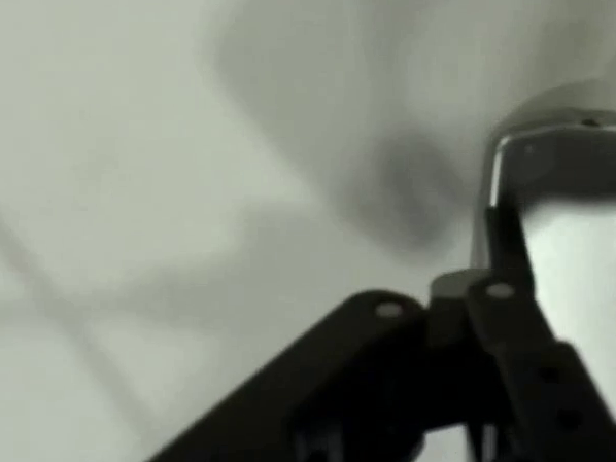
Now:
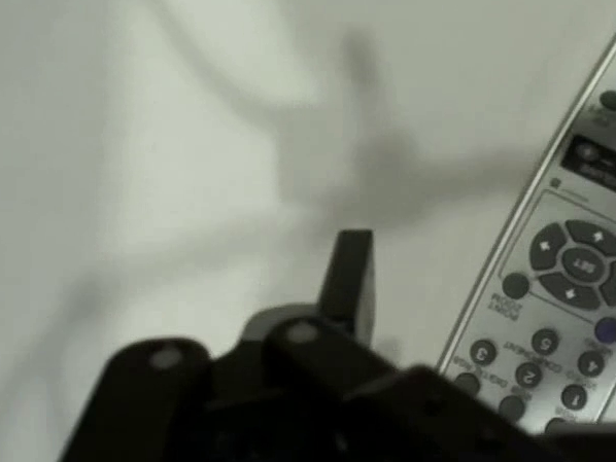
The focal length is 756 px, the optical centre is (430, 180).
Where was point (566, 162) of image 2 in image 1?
hidden
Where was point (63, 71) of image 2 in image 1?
out of view
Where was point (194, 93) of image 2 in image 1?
out of view
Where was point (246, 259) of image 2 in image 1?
[51, 399]
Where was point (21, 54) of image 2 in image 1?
out of view
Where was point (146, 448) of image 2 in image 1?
on the gripper
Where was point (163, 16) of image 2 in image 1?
out of view
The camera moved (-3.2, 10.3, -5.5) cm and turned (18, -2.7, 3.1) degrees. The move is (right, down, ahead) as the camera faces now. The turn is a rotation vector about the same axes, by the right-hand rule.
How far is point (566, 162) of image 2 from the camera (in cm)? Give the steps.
Match in image 1: hidden, so can't triangulate
Depth by eye ~ 21.3 cm
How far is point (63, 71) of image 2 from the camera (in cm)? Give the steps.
Match in image 1: out of view, so can't triangulate
Depth by eye ~ 25.0 cm
